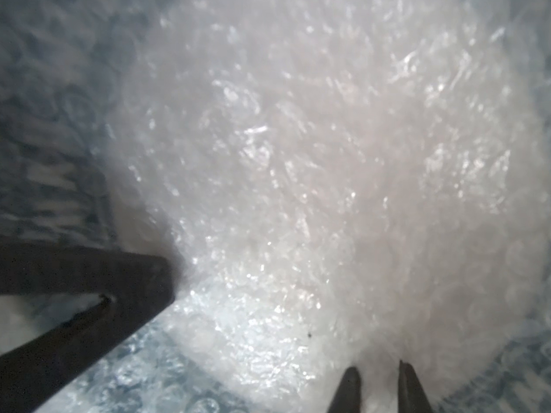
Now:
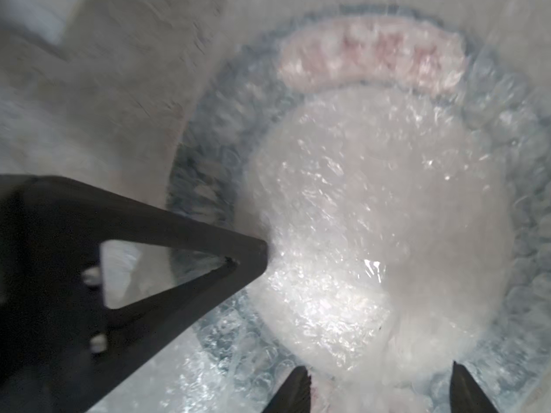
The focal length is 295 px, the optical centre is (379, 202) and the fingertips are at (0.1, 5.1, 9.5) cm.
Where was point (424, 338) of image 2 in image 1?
[418, 350]
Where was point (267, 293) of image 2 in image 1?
[186, 322]
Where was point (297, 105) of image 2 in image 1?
out of view
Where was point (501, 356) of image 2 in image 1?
[545, 365]
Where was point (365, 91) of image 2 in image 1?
out of view
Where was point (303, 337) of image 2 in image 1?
[252, 376]
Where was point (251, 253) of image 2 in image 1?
[136, 280]
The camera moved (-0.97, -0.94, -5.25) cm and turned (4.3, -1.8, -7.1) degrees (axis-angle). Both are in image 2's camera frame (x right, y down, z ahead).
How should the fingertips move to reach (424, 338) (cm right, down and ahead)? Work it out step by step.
In image 1: (418, 350)
Lens distortion: small
Without the rotation = (418, 350) rotated by (-4.3, 1.8, 7.1) degrees = (408, 384)
Disparity in y = 384 - 338 = 46 px
Pixels from centre = 384 - 202 = 182 px
Depth = (focal length * move down - pixels from centre * move ahead) / disparity = (295 * (-0.94) - 182 * (-5.25)) / 46 = (-277.3 - (-955.5)) / 46 = 678.2 / 46 = 14.7 cm
Right of the camera: about 2.2 cm
Down from the camera: about 6.3 cm
From the fingertips = (right, down, depth) - fingertips = (2.2, 6.3, 14.7) - (0.1, 5.1, 9.5) = (2.1, 1.2, 5.2) cm
Would the fingertips close on that exact spot? no
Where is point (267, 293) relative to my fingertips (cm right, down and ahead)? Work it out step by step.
In image 1: (186, 322)
Lens distortion: small
Without the rotation = (186, 322) rotated by (-4.3, 1.8, 7.1) degrees = (179, 321)
Disparity in x = 179 - 267 = -88 px
Pixels from centre = 179 - 379 = -200 px
Depth = (focal length * move right - pixels from centre * move ahead) / disparity = (295 * (-0.97) - (-200) * (-5.25)) / (-88) = (-286.15 - 1050) / (-88) = -1336.15 / (-88) = 15.2 cm
Right of the camera: about -5.8 cm
Down from the camera: about 4.3 cm
From the fingertips = (right, down, depth) - fingertips = (-5.8, 4.3, 15.2) - (0.1, 5.1, 9.5) = (-5.9, -0.8, 5.7) cm
Would the fingertips close on that exact spot? no
